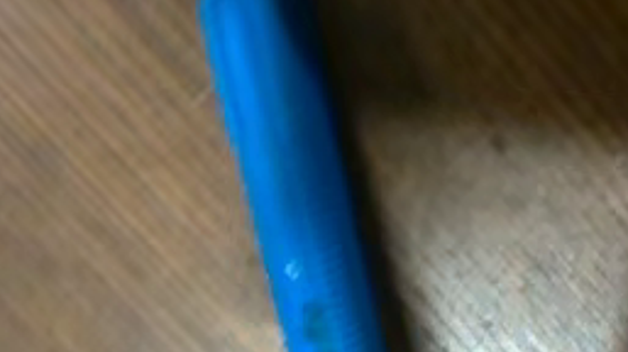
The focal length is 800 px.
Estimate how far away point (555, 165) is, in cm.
9.3
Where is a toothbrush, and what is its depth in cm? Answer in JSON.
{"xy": [260, 18], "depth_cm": 8.5}
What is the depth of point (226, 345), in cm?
11.4
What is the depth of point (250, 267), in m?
0.108
